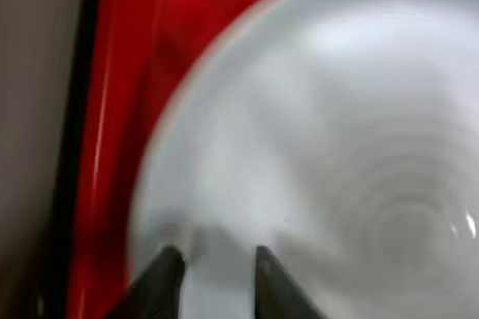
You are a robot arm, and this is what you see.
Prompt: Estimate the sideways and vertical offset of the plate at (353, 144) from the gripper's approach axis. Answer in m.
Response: Shift 0.049 metres right and 0.020 metres up.

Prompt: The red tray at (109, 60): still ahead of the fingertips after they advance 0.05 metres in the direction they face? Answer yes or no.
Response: no

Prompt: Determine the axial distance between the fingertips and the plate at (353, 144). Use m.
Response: About 0.036 metres.

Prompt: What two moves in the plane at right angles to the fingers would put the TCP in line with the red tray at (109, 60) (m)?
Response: Correction is 0.033 metres left and 0.050 metres up.

